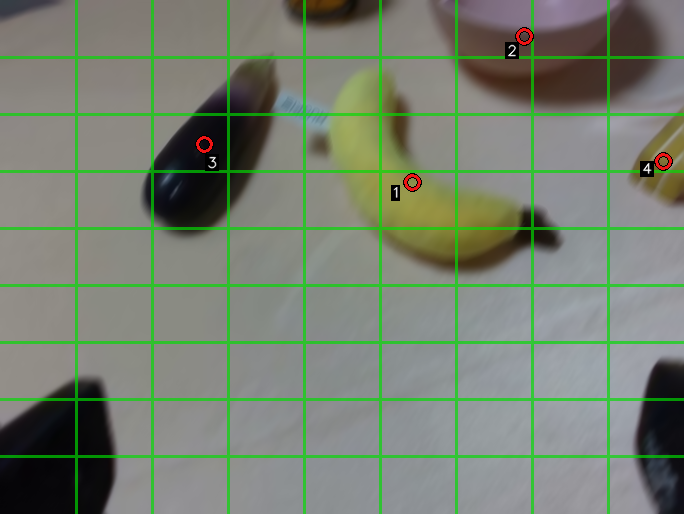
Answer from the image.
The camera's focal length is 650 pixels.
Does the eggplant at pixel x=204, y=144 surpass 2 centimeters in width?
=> Yep
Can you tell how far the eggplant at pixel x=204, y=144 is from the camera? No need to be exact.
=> ~44 centimeters
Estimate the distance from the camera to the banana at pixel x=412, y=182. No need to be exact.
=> ~40 centimeters
